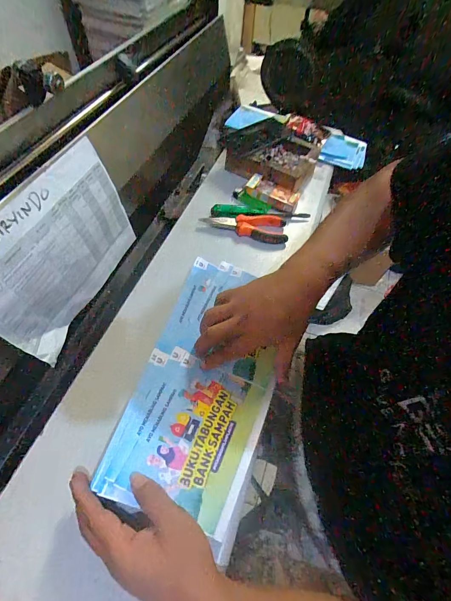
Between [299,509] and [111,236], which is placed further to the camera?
[111,236]

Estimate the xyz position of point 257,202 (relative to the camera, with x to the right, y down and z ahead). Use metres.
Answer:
(0.060, -0.185, 0.593)

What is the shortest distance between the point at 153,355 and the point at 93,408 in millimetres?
95

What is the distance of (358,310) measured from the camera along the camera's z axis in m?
1.24

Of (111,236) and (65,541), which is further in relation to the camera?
(111,236)

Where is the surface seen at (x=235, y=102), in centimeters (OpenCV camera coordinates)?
(4.3, -88.7, 140.8)

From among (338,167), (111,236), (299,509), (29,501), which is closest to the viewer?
(29,501)

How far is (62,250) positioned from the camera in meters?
0.46

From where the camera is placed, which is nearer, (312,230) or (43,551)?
(43,551)

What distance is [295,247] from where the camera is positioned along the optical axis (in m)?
0.56

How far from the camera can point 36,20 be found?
2.751 ft

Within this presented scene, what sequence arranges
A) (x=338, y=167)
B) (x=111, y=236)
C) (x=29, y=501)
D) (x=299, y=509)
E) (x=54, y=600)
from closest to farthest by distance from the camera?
(x=54, y=600) → (x=29, y=501) → (x=299, y=509) → (x=111, y=236) → (x=338, y=167)

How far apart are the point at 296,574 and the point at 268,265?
431 mm

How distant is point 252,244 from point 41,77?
1.195 feet

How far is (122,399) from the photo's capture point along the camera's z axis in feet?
1.25

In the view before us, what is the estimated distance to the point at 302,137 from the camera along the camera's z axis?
2.280ft

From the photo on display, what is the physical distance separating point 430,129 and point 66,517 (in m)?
1.26

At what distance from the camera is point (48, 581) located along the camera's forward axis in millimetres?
303

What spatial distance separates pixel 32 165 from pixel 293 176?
1.474 feet

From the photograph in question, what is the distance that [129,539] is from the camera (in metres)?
0.27

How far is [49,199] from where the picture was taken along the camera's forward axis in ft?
1.42

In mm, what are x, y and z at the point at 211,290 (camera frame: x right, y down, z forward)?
(-20, -14, 443)

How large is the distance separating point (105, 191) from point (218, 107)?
964 mm
